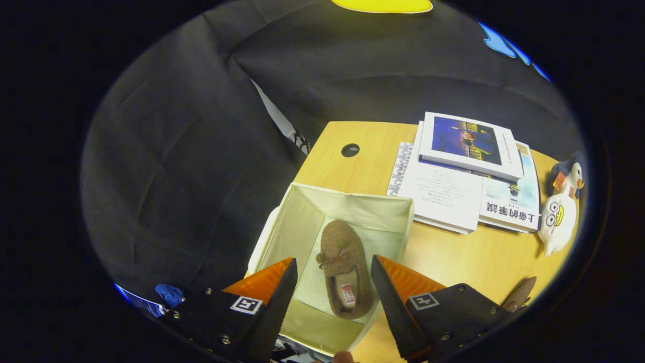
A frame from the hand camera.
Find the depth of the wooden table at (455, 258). Close to 23.5 centimetres.
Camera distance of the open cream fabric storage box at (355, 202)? Around 25.3 centimetres.
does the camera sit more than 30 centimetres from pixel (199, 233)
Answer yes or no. yes
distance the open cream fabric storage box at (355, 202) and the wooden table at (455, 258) approx 25.4 centimetres
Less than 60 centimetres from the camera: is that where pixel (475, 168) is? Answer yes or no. yes
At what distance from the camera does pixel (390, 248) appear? 30.3 centimetres or so.
